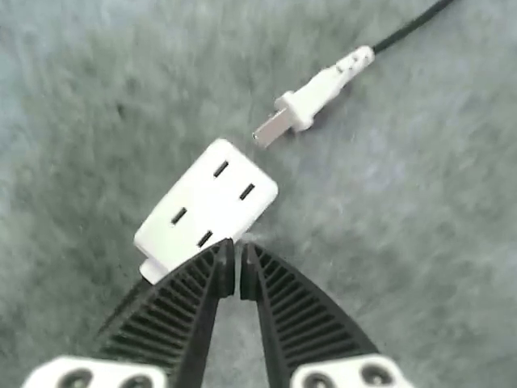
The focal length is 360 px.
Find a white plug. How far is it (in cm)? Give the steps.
Pixel: (223, 193)
Edges: (146, 278), (251, 161)
Apparent span = sqrt((251 - 146)^2 + (278 - 161)^2) = 157 px
Physical span ≈ 5.7 cm
Distance from the camera = focal length * physical span / apparent span = 360 * 5.7 / 157 = 13.1 cm
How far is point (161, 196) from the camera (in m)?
0.146
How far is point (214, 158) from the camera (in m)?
0.128
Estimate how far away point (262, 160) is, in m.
0.147
